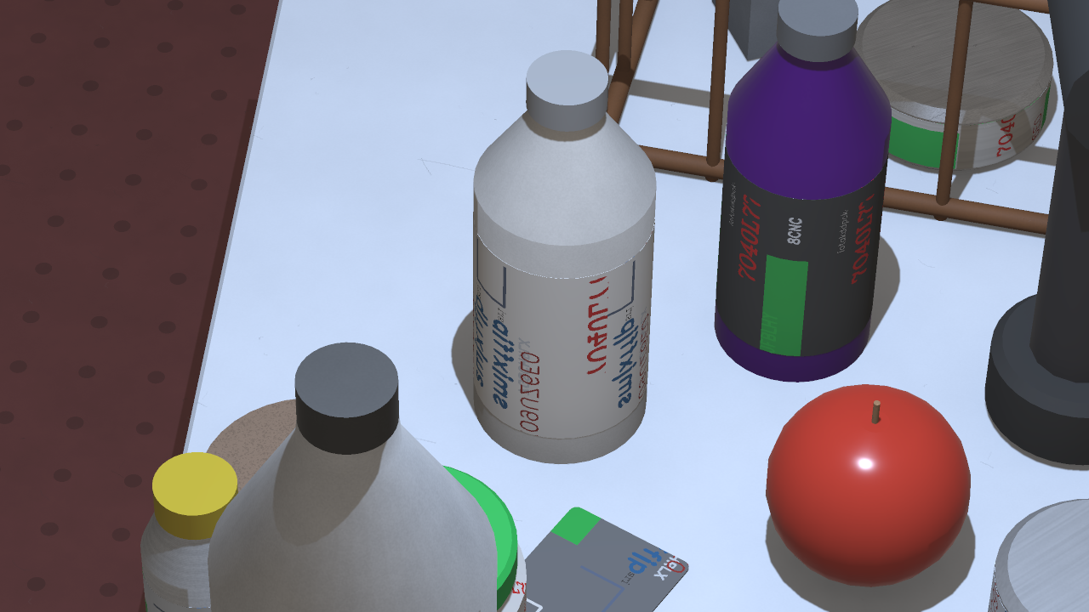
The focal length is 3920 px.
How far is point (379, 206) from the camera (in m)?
1.629
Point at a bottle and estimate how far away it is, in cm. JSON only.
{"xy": [562, 271], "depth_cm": 145.3}
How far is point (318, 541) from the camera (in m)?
1.149
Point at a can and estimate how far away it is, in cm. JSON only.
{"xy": [990, 83], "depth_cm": 163.5}
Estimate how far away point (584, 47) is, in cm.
170.0
